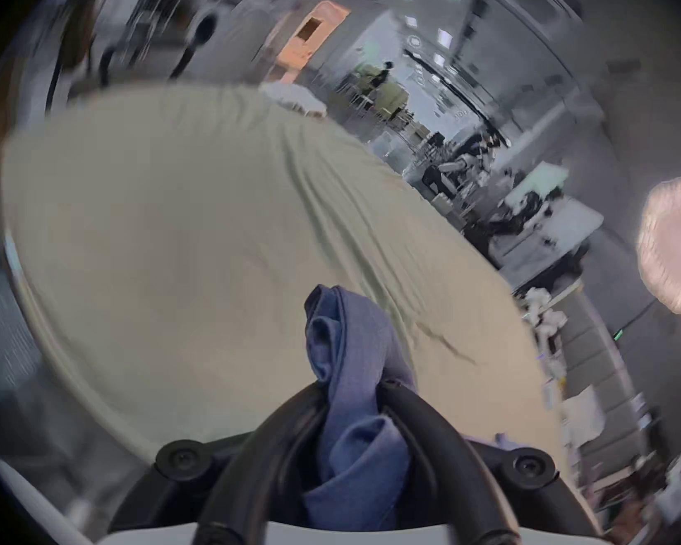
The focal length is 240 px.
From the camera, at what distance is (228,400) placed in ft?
0.58

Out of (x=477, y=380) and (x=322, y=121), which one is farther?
(x=322, y=121)

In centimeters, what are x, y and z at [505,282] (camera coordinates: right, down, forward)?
(93.4, 5.7, 111.0)

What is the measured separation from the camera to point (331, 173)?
0.56 metres

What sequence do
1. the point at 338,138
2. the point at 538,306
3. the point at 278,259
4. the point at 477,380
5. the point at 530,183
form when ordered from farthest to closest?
the point at 530,183 → the point at 538,306 → the point at 338,138 → the point at 477,380 → the point at 278,259

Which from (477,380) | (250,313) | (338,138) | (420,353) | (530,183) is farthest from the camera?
(530,183)

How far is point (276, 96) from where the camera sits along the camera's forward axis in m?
0.74

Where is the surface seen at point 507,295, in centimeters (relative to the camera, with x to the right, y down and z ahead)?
(81.0, 11.7, 95.0)

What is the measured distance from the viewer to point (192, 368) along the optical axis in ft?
0.58

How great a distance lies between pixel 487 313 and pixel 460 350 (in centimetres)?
31.8

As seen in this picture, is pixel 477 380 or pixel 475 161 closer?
pixel 477 380

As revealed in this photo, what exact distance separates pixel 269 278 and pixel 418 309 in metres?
0.28

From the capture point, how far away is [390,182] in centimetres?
82.7

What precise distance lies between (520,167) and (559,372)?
5.96 m

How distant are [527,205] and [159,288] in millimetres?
3306

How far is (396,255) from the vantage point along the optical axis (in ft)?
1.64

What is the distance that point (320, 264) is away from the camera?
13.81 inches

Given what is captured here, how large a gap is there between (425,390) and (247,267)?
30.4 cm

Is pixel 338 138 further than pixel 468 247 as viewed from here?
No

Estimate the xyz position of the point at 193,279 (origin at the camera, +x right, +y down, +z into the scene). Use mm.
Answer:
(-161, 8, 225)

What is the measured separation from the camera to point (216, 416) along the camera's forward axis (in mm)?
164

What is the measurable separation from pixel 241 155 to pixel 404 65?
7591 millimetres

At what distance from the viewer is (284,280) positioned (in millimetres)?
297
